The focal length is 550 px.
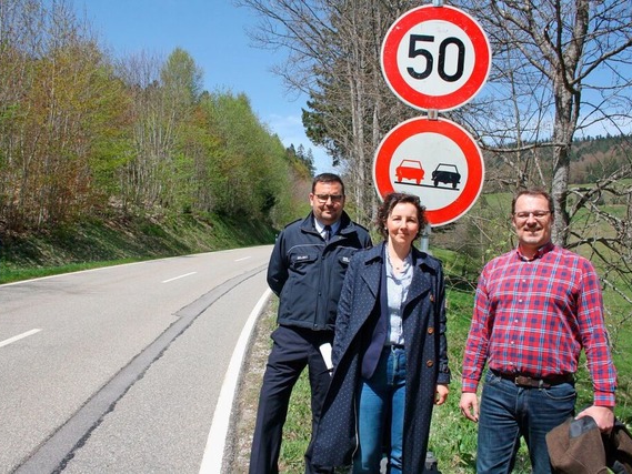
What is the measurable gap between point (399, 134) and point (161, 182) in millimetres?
30758

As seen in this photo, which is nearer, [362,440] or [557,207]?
[362,440]

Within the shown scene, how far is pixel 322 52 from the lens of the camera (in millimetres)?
12311

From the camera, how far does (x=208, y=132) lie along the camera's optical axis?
41181 millimetres

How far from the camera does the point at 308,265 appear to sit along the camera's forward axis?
3355 mm

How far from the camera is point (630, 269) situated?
16.0 feet

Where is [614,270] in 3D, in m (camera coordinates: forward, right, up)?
(5.05, 2.71, -0.30)

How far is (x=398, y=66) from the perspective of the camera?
3.26 m

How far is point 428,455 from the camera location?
9.77 ft

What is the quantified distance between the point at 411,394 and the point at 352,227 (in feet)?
3.75

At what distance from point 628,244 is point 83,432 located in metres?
4.72

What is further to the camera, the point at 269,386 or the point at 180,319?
the point at 180,319

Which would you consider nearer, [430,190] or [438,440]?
[430,190]

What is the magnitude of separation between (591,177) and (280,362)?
3260 millimetres

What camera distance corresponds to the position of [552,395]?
260cm

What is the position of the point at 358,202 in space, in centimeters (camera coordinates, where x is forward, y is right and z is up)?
(1347, 103, 84)

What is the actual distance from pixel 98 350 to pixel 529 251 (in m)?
5.52

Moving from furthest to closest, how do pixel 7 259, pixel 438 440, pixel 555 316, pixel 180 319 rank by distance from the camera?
pixel 7 259 > pixel 180 319 > pixel 438 440 > pixel 555 316

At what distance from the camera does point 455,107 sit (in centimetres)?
321

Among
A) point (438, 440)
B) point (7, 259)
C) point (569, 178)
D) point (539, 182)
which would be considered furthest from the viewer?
point (7, 259)

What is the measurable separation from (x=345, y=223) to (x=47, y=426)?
9.39 ft

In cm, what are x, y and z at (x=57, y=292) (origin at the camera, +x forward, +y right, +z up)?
(1096, -520, -112)

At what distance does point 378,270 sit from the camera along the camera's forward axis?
2869mm
